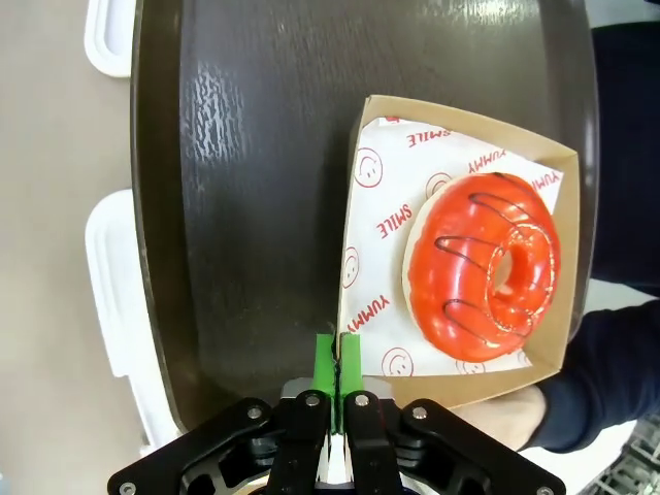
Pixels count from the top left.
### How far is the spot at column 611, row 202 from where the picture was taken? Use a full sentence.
The distance from the camera to the spot at column 611, row 202 is 33.9 cm.

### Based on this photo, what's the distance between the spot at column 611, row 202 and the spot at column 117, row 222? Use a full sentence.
The direct distance between the spot at column 611, row 202 and the spot at column 117, row 222 works out to 51.7 cm.

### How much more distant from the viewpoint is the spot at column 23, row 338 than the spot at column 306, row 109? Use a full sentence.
The spot at column 23, row 338 is more remote from the camera than the spot at column 306, row 109 by 13.0 cm.

